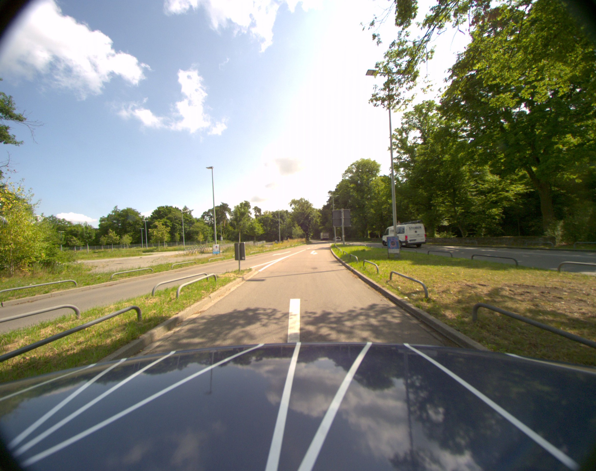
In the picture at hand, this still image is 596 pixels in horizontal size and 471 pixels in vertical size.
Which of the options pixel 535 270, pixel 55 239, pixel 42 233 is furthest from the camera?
pixel 55 239

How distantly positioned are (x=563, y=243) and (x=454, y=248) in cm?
704

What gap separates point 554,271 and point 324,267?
8.83 metres

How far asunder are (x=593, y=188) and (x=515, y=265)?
115 feet

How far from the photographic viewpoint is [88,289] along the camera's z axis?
8.11m

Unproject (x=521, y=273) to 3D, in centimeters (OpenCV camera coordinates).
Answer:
(742, 119, 699)

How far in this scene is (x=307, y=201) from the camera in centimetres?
6468

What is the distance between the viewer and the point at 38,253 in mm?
11066

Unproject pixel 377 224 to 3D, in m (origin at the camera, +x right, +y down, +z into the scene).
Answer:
(19.77, -3.27, 52.77)

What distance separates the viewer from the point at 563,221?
634 inches

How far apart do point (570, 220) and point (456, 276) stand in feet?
56.2

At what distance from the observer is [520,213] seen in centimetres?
2574

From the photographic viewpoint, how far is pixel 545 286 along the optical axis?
5089 millimetres

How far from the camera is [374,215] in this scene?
160 feet

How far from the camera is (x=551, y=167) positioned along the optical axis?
1464 centimetres

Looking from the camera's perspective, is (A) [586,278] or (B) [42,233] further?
(B) [42,233]

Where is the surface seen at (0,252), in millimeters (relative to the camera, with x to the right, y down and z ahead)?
(-13857, 659, 9717)

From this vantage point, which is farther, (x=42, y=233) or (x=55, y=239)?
(x=55, y=239)

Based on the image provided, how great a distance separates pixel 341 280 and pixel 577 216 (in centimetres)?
2043

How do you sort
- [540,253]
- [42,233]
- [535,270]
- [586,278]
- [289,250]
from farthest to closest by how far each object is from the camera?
[289,250] > [540,253] > [42,233] > [535,270] > [586,278]

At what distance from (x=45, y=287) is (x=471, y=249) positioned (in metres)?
24.9

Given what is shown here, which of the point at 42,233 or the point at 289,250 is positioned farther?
the point at 289,250

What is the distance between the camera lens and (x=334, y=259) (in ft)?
50.0
